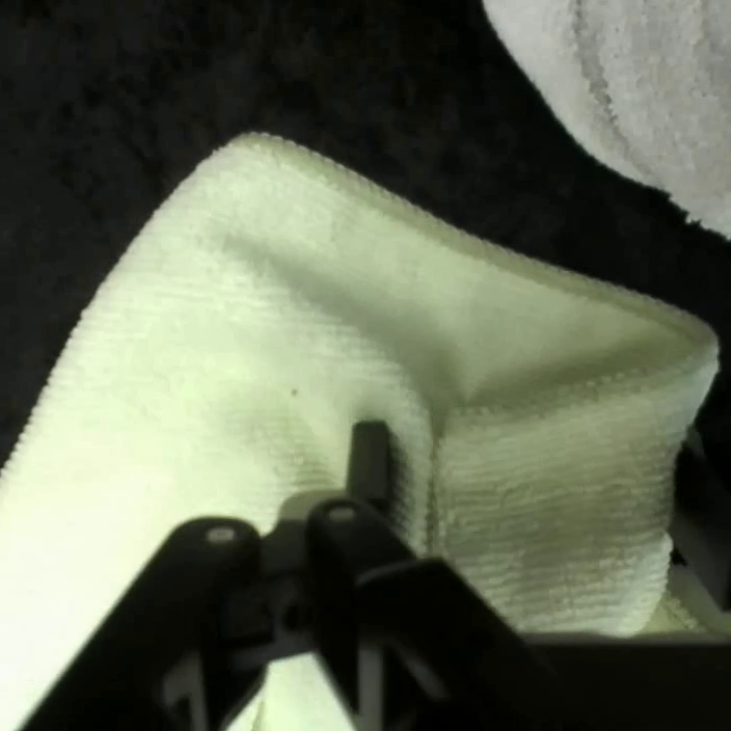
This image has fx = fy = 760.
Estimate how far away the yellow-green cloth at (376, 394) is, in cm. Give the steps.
Actual size ≈ 16.0 cm
Endpoints: (12, 451), (715, 342)
Apparent size = √((715 − 12)² + (451 − 342)²) = 711 px
Depth = focal length × actual size ÷ apparent size = 760 × 16.0 ÷ 711 = 17.1 cm
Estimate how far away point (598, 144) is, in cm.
15.8
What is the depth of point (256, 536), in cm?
11.6
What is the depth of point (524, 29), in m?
0.150
